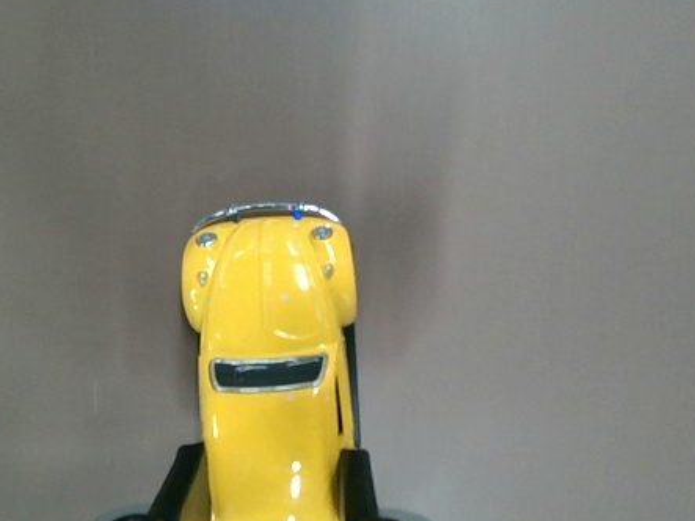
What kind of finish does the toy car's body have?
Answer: Smooth and glossy
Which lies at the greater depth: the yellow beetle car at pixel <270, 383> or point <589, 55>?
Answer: point <589, 55>
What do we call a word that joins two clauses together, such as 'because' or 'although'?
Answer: A word that joins clauses like that is called a conjunction.
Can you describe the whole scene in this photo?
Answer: A shiny yellow toy car, shaped like a Beetle, is seen from above against a plain grey surface. Dark gripper fingers sit on either side of it near the bottom edge. The rest of the surface is empty apart from soft shadows and faint reflections.
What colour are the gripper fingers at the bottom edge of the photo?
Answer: Black
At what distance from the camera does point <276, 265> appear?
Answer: 14.4 centimeters
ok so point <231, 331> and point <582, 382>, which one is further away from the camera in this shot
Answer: point <582, 382>
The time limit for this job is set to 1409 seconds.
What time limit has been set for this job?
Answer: The time limit is 1409 seconds.
